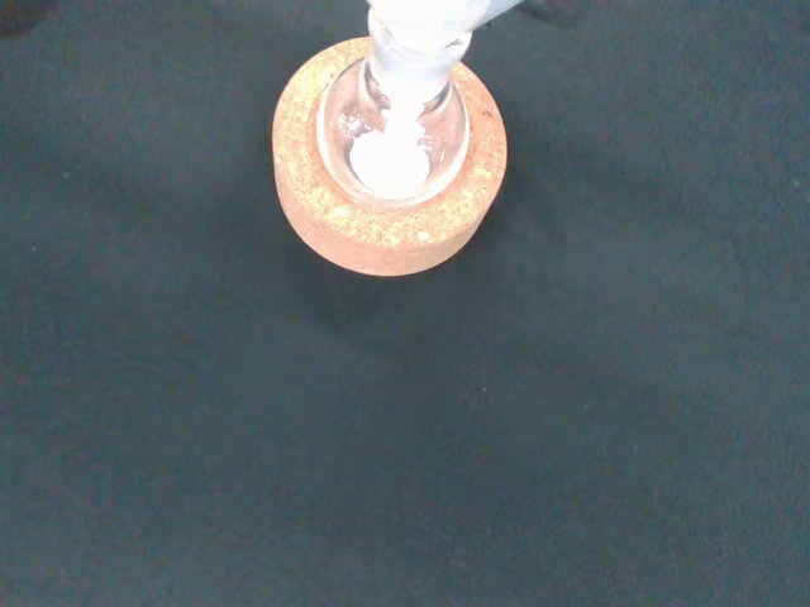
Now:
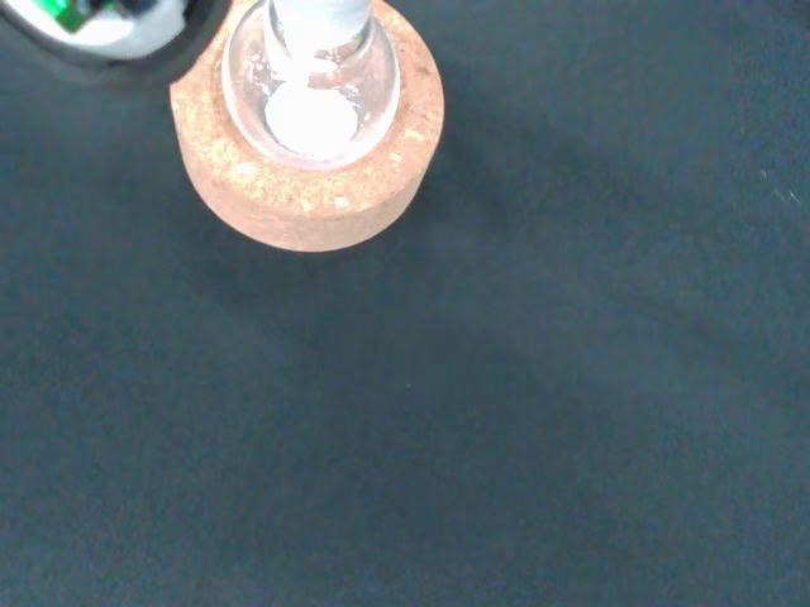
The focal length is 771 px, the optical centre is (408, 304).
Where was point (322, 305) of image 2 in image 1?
[405, 322]
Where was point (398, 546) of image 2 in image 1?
[484, 530]
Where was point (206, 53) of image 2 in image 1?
[302, 113]
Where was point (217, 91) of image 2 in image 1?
[312, 145]
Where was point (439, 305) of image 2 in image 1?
[507, 317]
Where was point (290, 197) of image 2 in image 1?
[380, 234]
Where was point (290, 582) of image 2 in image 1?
[394, 563]
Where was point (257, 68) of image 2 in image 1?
[351, 127]
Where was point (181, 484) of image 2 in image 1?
[298, 482]
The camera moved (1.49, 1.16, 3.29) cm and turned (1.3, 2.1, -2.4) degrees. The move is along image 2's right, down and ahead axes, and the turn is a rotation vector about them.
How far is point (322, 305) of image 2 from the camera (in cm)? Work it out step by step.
Same point in image 1: (405, 322)
Lens distortion: small
With the camera's turn undone = (405, 322) rotated by (-1.3, -2.1, 2.4) degrees = (376, 339)
Shift in x = 376 - 322 = 54 px
Pixels from centre = 376 - 408 = -32 px
Depth = (focal length · move right - pixels from centre · move ahead) / shift = (771 · 1.49 - (-32) · 3.29) / 54 = (1148.79 - (-105.28)) / 54 = 1254.07 / 54 = 23.2 cm
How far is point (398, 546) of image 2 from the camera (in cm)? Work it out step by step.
Same point in image 1: (484, 530)
Lens distortion: small
With the camera's turn undone = (484, 530) rotated by (-1.3, -2.1, 2.4) degrees = (446, 551)
Shift in x = 446 - 398 = 48 px
Pixels from centre = 446 - 408 = 38 px
Depth = (focal length · move right - pixels from centre · move ahead) / shift = (771 · 1.49 - 38 · 3.29) / 48 = (1148.79 - 125.02) / 48 = 1023.77 / 48 = 21.3 cm
